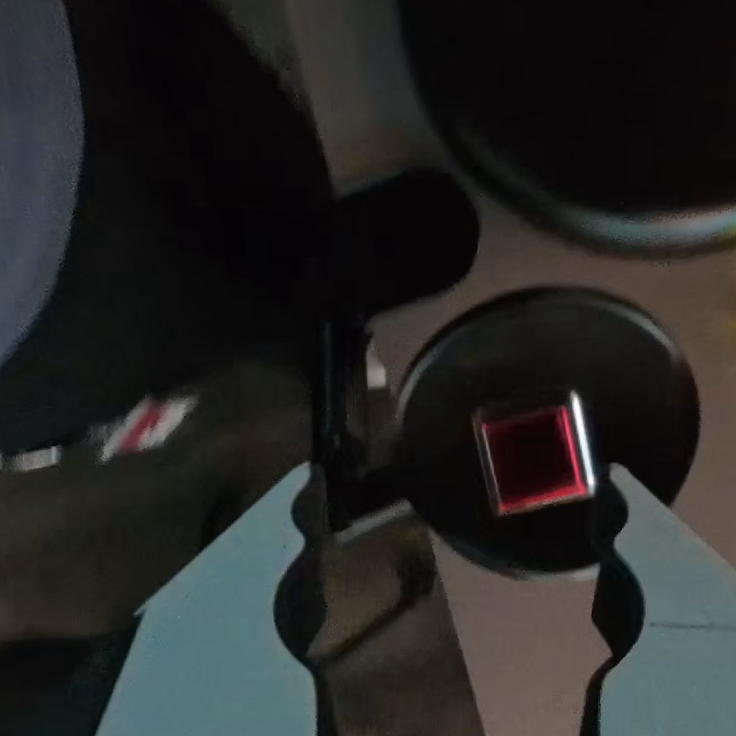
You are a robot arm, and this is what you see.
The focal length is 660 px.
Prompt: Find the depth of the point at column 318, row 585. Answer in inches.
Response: ~4.1 inches

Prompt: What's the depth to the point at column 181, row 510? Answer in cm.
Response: ~130.3 centimeters

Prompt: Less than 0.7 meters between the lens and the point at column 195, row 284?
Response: yes

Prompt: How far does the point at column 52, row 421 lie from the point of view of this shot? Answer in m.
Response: ~0.458 meters

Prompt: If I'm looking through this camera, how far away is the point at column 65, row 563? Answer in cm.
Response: ~136.4 centimeters

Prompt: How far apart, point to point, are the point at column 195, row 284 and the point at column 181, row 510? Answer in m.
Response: ~0.912 meters

